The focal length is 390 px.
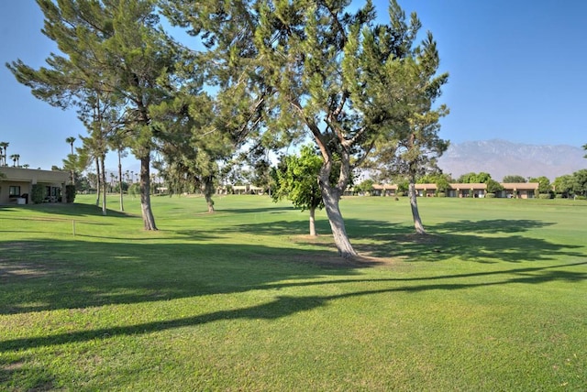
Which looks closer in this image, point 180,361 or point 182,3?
point 180,361

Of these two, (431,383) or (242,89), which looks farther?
(242,89)

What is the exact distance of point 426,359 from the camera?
15.1ft

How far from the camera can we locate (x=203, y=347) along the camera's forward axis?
460 centimetres

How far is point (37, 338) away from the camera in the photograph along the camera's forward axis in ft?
14.7

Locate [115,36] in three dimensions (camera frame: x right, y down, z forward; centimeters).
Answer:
(-814, -730, 1759)

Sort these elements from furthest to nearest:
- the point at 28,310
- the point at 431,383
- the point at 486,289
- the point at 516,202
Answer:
the point at 516,202 → the point at 486,289 → the point at 28,310 → the point at 431,383

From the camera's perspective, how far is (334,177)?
70.0 feet

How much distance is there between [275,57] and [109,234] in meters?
12.7

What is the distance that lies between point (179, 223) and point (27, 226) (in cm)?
1411

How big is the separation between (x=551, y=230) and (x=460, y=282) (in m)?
23.3

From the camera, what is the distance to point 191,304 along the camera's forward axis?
6.05 meters

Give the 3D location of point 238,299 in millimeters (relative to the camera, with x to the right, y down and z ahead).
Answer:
(-925, 1749, 6539)

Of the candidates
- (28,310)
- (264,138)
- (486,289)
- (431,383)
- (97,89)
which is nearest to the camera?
(431,383)

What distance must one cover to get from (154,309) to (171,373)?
191 centimetres

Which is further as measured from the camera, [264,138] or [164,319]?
[264,138]

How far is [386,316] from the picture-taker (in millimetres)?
6121

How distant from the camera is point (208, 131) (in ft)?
44.0

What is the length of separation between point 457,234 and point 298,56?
62.7 feet

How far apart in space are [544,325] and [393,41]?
8.43 m

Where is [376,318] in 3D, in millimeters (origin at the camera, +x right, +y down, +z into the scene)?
(1292, 1906, 6004)

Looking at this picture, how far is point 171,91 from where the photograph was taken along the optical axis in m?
15.8

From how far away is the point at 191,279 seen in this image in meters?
7.80
